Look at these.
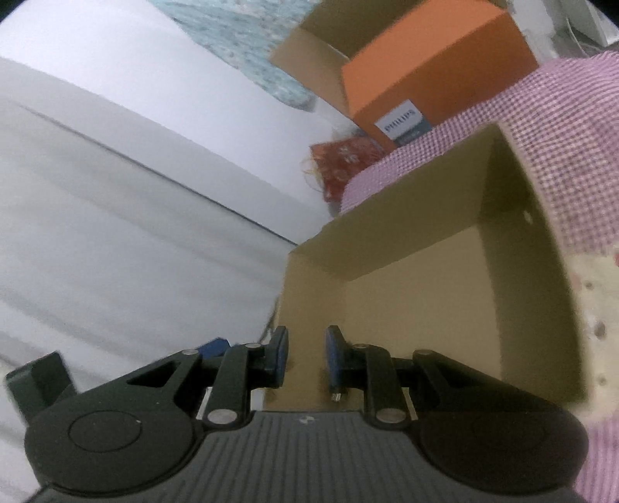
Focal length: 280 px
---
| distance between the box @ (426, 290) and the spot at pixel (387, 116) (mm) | 411 |
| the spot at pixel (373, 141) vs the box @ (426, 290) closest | box @ (426, 290) |
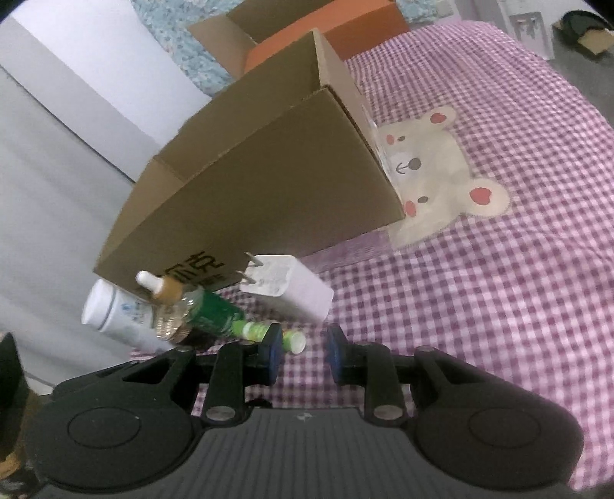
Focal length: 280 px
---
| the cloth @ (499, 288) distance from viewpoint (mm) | 134 |
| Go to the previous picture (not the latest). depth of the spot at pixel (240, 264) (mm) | 1316 |
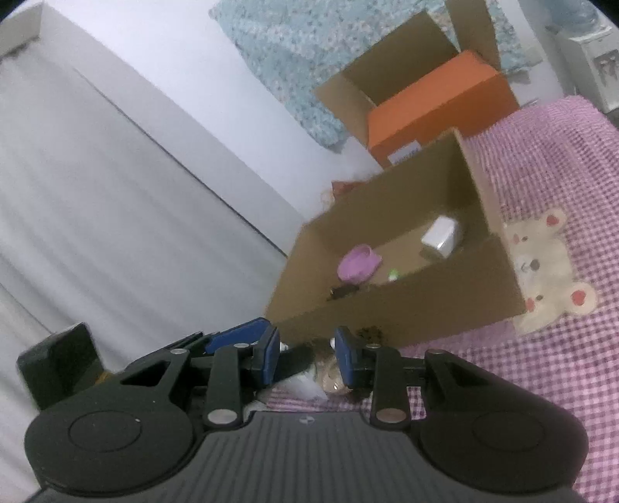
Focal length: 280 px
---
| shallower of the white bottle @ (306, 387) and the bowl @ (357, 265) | white bottle |
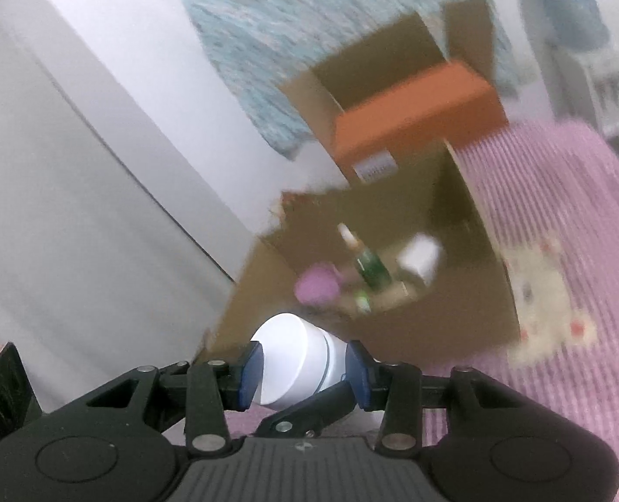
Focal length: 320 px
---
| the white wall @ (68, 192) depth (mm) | 966 |
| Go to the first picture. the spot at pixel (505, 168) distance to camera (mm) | 211 |
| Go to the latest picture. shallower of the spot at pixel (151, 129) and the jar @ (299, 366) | jar @ (299, 366) |
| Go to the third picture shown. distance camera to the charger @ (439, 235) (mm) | 351 |
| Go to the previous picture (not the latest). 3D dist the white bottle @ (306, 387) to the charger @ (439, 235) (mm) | 259 |
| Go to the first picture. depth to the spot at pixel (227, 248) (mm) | 1281 |
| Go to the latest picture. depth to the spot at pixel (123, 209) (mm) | 1152 |
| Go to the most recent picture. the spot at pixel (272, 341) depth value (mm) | 146 |
